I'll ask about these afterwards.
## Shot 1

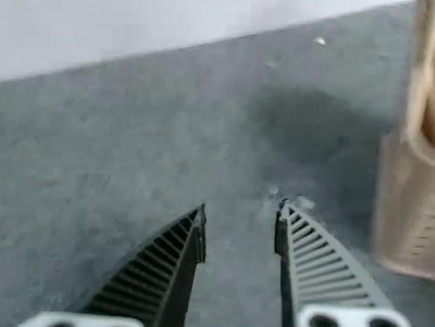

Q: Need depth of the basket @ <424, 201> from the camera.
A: From the viewpoint of this photo, the basket @ <424, 201> is 197 mm away.
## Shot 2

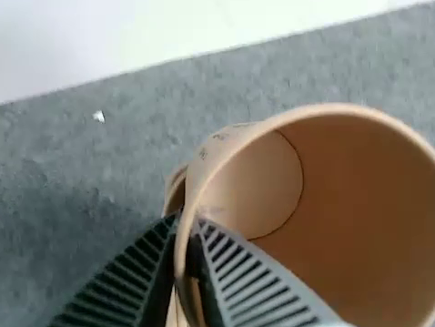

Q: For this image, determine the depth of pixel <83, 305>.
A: By my estimate, pixel <83, 305> is 89 mm from the camera.
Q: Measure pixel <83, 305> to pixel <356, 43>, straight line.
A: Measured in 3D, the distance from pixel <83, 305> to pixel <356, 43> is 460 mm.
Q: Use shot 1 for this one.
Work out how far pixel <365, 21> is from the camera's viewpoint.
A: The camera sees pixel <365, 21> at a depth of 445 mm.
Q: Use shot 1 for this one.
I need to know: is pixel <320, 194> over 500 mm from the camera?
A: no
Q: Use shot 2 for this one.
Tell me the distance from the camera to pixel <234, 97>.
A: The range from the camera to pixel <234, 97> is 429 mm.
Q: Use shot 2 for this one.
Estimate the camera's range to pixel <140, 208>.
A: Pixel <140, 208> has a depth from the camera of 366 mm.
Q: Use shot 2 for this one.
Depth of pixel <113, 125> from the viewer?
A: Relative to the camera, pixel <113, 125> sits at a depth of 406 mm.
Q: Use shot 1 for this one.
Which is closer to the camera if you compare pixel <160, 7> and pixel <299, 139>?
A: Between pixel <160, 7> and pixel <299, 139>, the one more in the foreground is pixel <299, 139>.
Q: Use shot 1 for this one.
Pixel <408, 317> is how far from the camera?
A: The picture puts pixel <408, 317> at a depth of 255 mm.
